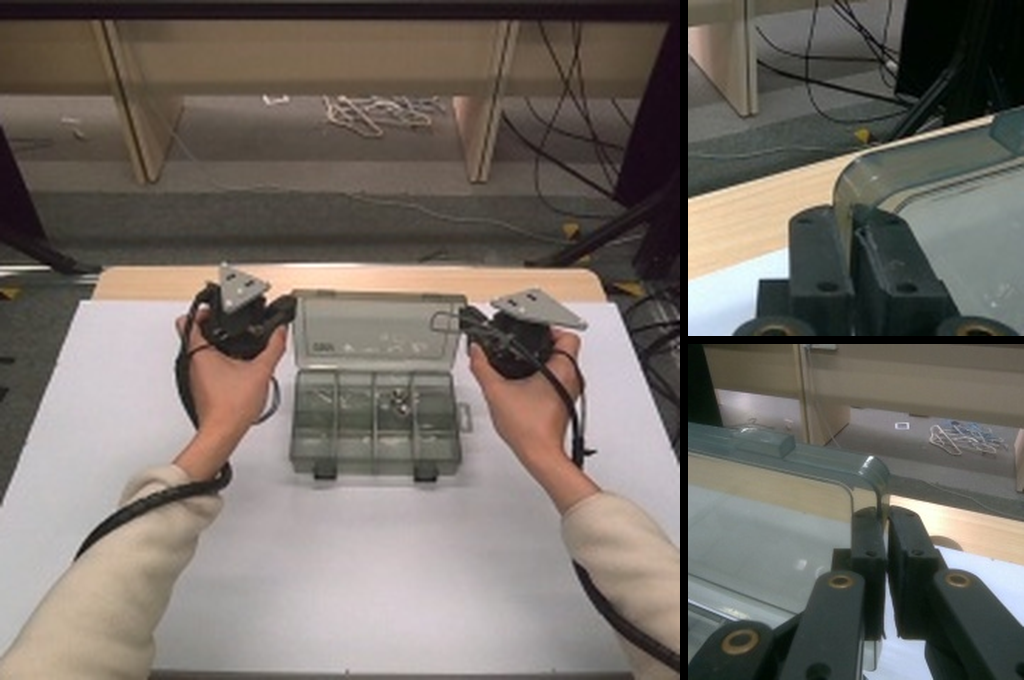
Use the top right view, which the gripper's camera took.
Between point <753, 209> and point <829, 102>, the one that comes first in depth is point <753, 209>.
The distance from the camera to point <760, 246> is 1.1 feet.
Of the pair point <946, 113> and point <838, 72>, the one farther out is point <838, 72>.
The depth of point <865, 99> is 6.4 feet.
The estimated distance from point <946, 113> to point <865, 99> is 1.6 feet.
